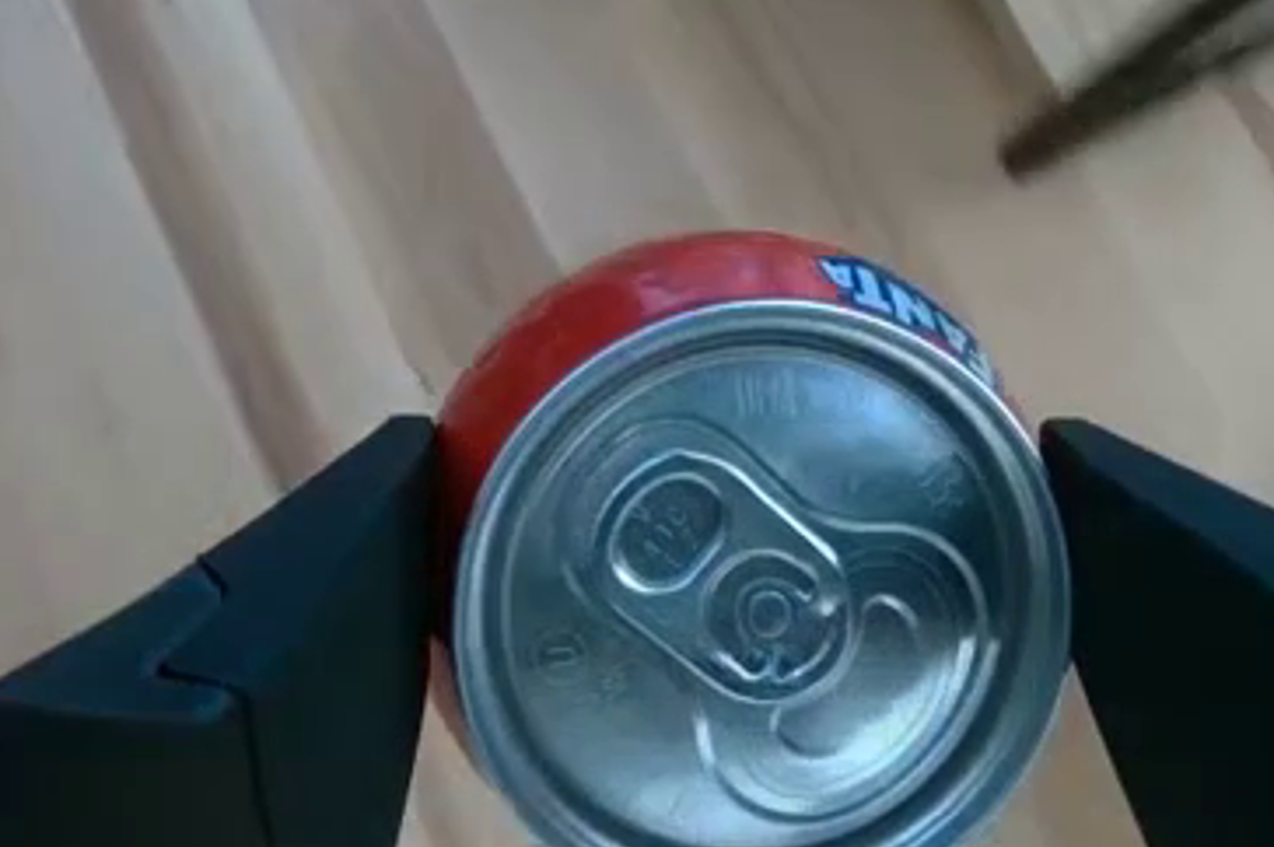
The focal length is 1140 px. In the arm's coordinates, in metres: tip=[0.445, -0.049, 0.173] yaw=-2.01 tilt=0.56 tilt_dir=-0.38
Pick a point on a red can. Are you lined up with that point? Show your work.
Red can: pixel (743, 568)
Where the gripper would land: (771, 465)
Error right in the picture ≈ -0.003 m
Error up in the picture ≈ -0.008 m
Picture right, in the arm's axes = (cos(yaw), sin(yaw)) = (cos(-2.01), sin(-2.01)) = (-0.425, -0.905)
Picture up, in the arm's axes = (-sin(yaw), cos(yaw)) = (0.905, -0.425)
Move = error right × picture right + error up × picture up = -0.003 × (-0.425, -0.905) + (-0.008) × (0.905, -0.425) = (-0.006, 0.006) m
Goal = tip + move = (0.445, -0.049) + (-0.006, 0.006) = (0.439, -0.043) m
Distance to move = √((-0.006)² + 0.006²) = 0.008 m
Lined up (within 0.02 m)? 0.008 < 0.02, so yes
